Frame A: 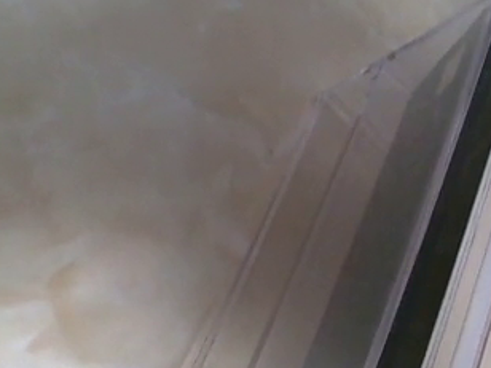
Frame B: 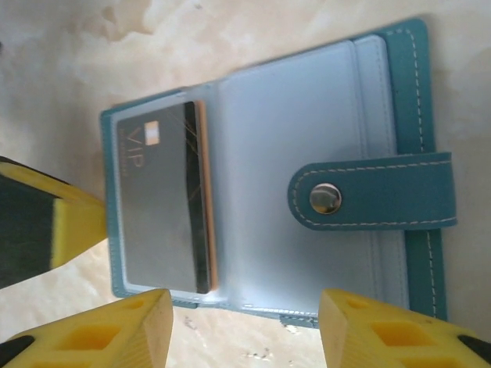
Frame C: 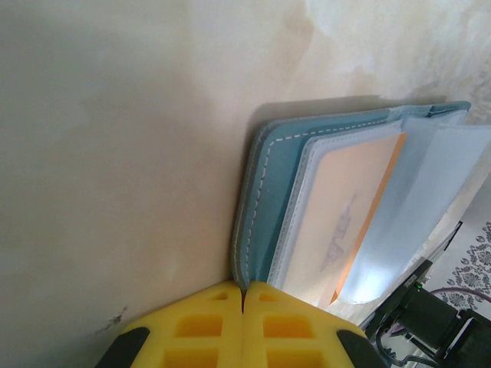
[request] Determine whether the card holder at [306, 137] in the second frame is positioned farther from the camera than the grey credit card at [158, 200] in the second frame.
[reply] No
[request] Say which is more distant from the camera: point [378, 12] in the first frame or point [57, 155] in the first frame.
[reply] Point [378, 12] in the first frame is farther.
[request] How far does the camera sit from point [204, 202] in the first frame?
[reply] About 15.7 centimetres.
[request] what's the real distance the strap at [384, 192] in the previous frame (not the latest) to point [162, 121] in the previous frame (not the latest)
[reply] 10.1 centimetres or so.
